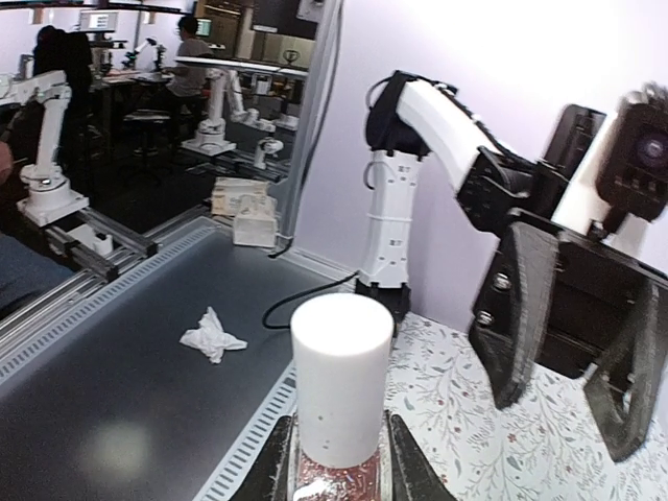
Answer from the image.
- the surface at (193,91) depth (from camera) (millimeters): 2872
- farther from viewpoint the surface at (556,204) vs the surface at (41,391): surface at (41,391)
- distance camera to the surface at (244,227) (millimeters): 780
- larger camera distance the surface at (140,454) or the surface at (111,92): surface at (111,92)
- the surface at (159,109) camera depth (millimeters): 2842
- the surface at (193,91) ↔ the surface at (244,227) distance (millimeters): 2740
